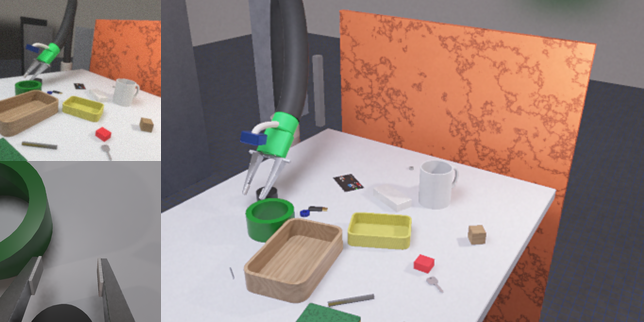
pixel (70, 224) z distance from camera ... 17.6 centimetres
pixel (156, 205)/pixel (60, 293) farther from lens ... Pixel (156, 205)
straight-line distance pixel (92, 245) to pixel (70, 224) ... 3.1 centimetres
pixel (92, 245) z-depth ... 17.0 centimetres
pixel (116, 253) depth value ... 16.9 centimetres
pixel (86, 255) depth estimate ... 16.6 centimetres
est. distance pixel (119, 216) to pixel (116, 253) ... 4.1 centimetres
